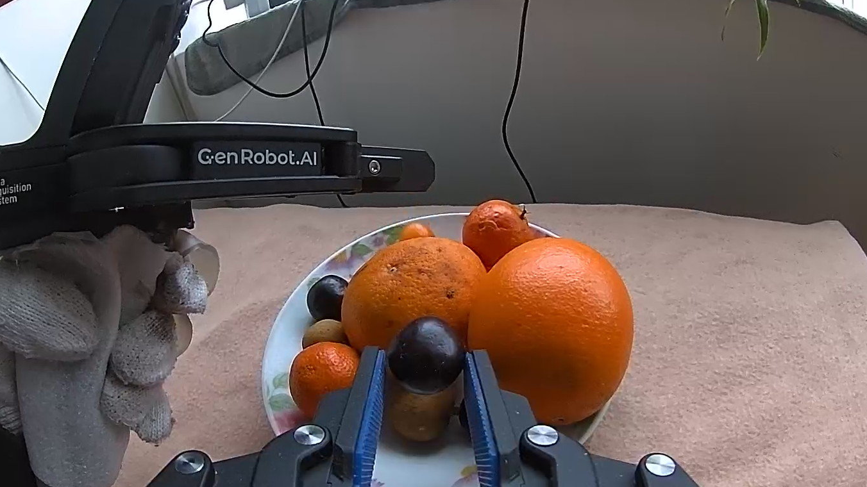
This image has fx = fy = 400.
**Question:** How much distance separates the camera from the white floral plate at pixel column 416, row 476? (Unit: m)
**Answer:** 0.141 metres.

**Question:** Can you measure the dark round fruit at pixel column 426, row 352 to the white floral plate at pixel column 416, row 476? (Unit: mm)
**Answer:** 65 millimetres.

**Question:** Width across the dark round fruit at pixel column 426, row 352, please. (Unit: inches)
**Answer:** 0.9 inches.

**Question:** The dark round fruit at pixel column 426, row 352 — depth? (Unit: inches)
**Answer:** 4.5 inches.

